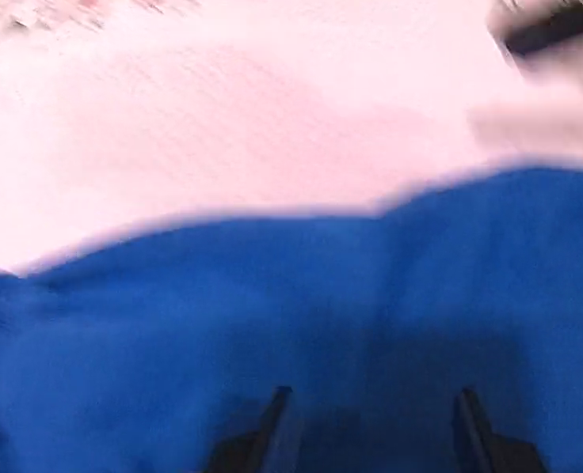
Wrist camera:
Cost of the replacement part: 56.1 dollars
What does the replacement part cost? 56.1 dollars
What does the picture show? A blurry close view of blue fabric in front of a pale pink surface, with two dark gripper fingers at the bottom and a blurry dark object at the top right.
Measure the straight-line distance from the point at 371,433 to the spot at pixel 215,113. roughly 195 mm
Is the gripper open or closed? The gripper is open, with a gap between its two fingers.
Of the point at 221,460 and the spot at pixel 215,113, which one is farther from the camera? It's the spot at pixel 215,113.
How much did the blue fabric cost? The photo can't show what the blue fabric cost.
